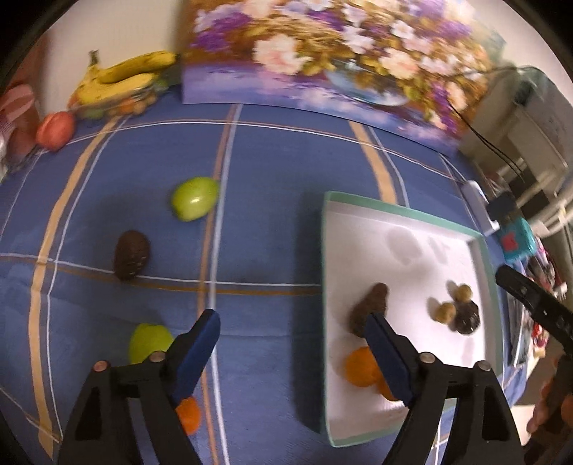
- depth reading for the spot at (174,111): 10.3 inches
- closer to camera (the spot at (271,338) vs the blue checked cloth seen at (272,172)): the spot at (271,338)
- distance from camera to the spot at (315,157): 10.4 inches
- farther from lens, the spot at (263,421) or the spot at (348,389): the spot at (348,389)
